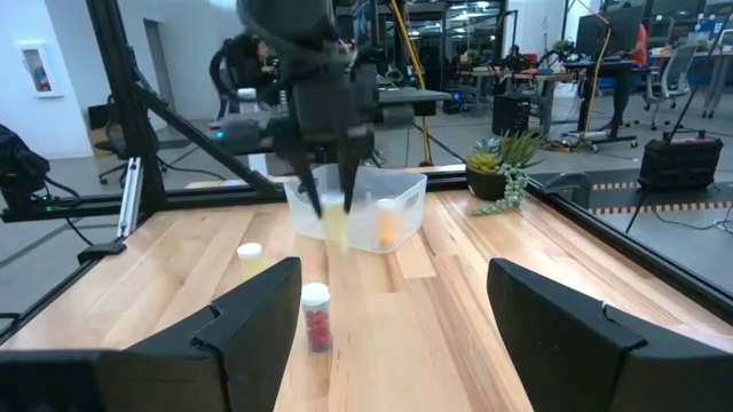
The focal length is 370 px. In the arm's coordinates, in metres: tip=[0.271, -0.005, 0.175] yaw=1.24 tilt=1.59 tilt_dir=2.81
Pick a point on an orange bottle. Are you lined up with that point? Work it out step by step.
Orange bottle: at (385, 223)
Where the gripper would land if lowered straight down: below the image
Gap right in the image ≈ 0.011 m
Gap up in the image ≈ 0.374 m
Image right, in the arm's axes = (cos(yaw), sin(yaw)) = (cos(1.24), sin(1.24)) = (0.325, 0.946)
Image up, in the arm's axes = (-sin(yaw), cos(yaw)) = (-0.946, 0.325)
Move = gap right × image right + gap up × image up = 0.011 × (0.325, 0.946) + 0.374 × (-0.946, 0.325) = (-0.350, 0.132) m
Goal = tip + move = (0.271, -0.005) + (-0.350, 0.132) = (-0.079, 0.127) m
Length of the move = √((-0.350)² + 0.132²) = 0.374 m
Lined up (within 0.02 m)? 0.374 ≥ 0.02, so no
